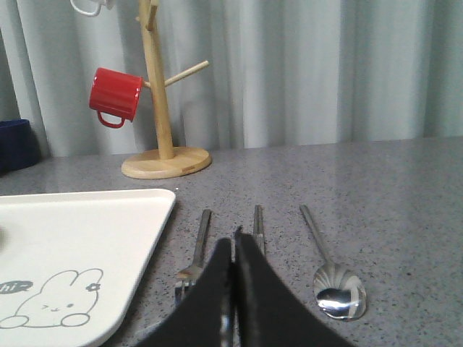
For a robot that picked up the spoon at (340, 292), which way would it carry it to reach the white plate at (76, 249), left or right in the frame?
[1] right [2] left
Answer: [2] left
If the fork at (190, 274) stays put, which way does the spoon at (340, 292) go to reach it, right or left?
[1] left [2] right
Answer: [1] left
